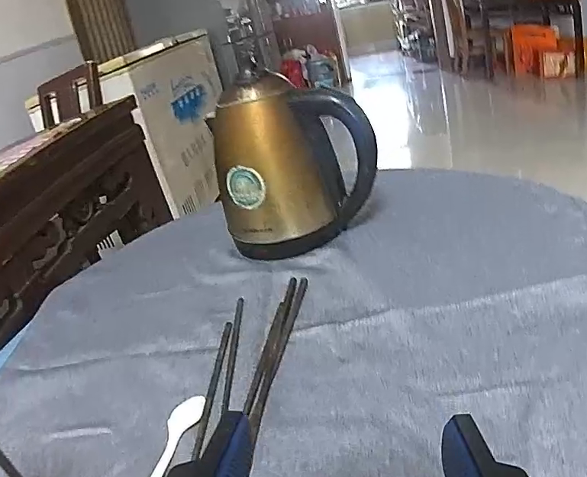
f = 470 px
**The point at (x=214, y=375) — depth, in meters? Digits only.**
0.42

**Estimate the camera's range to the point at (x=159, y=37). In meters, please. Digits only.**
2.80

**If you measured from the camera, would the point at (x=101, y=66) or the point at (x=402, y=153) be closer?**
point at (x=101, y=66)

